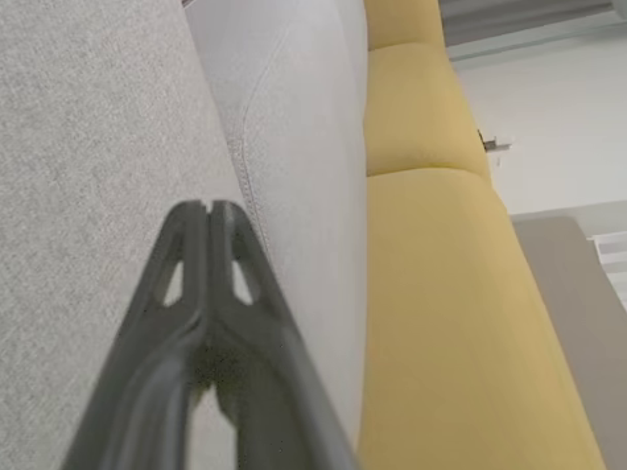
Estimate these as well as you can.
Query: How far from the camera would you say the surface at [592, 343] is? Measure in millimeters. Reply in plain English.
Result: The depth of the surface at [592, 343] is 1581 mm.
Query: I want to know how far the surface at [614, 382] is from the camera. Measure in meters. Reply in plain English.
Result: In this image, the depth of the surface at [614, 382] is roughly 1.471 m.
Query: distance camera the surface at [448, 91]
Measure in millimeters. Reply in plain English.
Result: The surface at [448, 91] appears at a camera distance of 2254 mm.
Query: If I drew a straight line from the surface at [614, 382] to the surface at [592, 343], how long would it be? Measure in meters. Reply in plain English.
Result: A string stretched from the surface at [614, 382] to the surface at [592, 343] would measure 0.126 m.
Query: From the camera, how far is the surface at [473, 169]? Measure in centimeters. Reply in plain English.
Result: The surface at [473, 169] has a depth from the camera of 181.4 cm.
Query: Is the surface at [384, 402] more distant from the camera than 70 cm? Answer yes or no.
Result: Yes.
